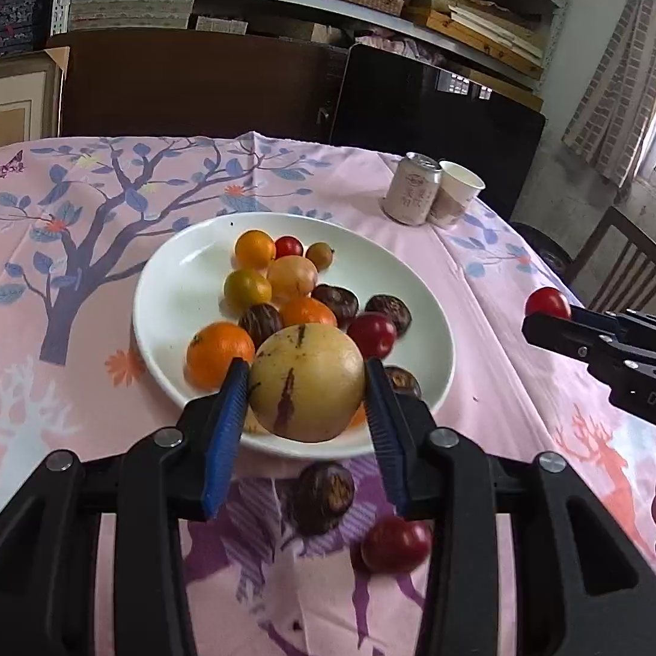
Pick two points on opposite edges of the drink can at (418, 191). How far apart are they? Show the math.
True size ≈ 6.3 cm
Edge pixels: (391, 181), (434, 197)
Apparent size = √((434 − 391)² + (197 − 181)²) = 46 px
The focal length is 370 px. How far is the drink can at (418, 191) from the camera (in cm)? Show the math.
Depth = focal length × true size / apparent size = 370 × 6.3 / 46 = 50.7 cm
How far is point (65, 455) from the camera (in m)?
0.065
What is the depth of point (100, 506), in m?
0.061
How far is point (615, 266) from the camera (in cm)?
71.3
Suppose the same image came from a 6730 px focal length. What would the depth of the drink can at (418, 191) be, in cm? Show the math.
Depth = focal length × true size / apparent size = 6730 × 6.3 / 46 = 921.7 cm
